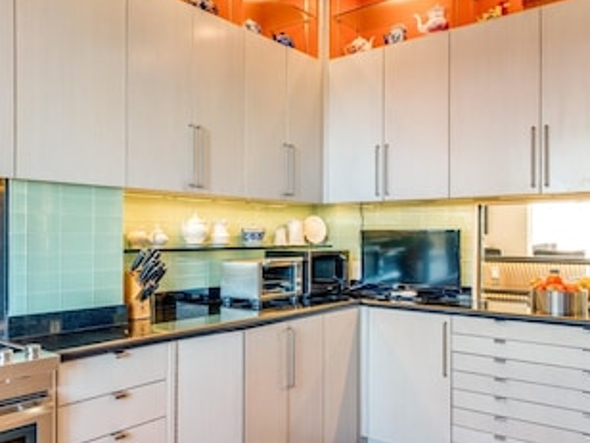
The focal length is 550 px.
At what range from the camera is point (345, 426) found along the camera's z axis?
3221 mm

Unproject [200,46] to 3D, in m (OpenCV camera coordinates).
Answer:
(-0.49, -0.87, 2.74)

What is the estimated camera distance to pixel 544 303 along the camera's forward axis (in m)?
3.08

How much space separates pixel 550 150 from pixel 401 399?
5.08 ft

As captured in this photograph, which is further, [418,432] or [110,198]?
[418,432]

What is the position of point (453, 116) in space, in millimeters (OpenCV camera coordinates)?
(862, -596, 3365)

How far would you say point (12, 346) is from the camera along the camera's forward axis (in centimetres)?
167

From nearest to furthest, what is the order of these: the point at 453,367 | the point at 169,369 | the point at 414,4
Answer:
1. the point at 169,369
2. the point at 453,367
3. the point at 414,4

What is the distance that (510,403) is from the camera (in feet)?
9.73

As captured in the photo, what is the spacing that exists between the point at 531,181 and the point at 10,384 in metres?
2.72

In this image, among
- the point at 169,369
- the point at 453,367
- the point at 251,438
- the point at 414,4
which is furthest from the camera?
the point at 414,4

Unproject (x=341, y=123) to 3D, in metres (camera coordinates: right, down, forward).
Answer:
(0.27, -0.64, 3.75)

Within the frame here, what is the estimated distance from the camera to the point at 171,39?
2.57m

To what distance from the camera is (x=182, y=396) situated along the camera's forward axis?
211 cm

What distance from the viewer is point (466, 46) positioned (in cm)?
333

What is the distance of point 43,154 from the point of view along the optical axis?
1.98m

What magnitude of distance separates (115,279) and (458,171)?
2042 mm

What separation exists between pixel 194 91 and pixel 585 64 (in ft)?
6.34

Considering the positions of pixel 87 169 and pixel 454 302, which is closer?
pixel 87 169

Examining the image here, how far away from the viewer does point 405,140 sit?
3522 mm

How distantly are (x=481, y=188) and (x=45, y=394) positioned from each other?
8.35ft

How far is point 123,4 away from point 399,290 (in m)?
2.38

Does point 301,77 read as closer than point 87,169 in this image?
No
